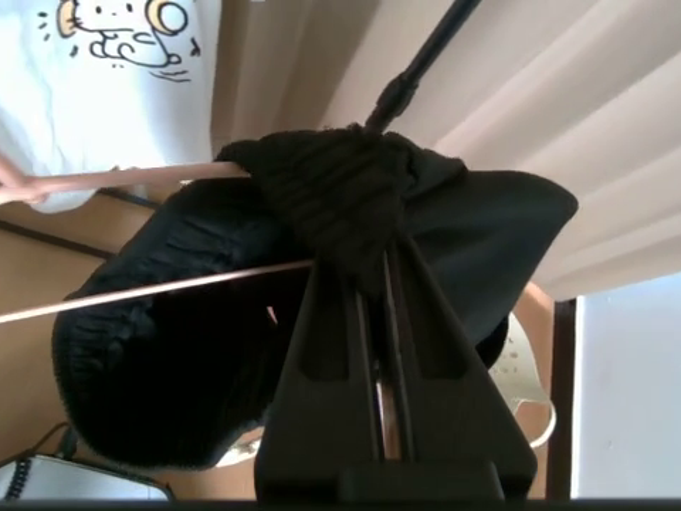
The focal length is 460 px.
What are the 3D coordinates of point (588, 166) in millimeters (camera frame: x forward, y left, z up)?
(881, -475, 171)

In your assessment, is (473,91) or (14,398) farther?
(14,398)

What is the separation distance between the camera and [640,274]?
4.213ft

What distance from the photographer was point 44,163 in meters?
0.666

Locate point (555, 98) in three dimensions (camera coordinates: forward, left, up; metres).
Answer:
(0.749, -0.351, 0.256)

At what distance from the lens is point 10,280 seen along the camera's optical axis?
3.428ft

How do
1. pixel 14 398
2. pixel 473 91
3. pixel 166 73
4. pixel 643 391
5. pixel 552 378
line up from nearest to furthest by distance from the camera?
pixel 166 73 → pixel 473 91 → pixel 14 398 → pixel 643 391 → pixel 552 378

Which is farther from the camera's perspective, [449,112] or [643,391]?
[643,391]

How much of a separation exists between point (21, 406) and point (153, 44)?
870mm

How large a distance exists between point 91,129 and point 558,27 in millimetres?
722

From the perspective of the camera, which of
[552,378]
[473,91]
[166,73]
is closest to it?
[166,73]

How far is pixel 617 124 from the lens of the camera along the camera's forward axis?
0.755 m

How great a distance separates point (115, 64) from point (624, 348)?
140.8cm

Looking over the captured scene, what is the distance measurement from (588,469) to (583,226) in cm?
68.3

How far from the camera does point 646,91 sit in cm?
67.9

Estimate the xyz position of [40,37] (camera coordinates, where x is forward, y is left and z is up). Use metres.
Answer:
(0.488, 0.329, 0.239)

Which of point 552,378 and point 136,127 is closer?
point 136,127

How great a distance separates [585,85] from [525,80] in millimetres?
88

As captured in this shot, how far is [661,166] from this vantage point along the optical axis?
832mm

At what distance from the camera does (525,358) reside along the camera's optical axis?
44.55 inches

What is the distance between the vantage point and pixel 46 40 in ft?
1.636

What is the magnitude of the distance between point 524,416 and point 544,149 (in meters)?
0.621

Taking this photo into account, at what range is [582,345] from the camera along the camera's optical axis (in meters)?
1.443
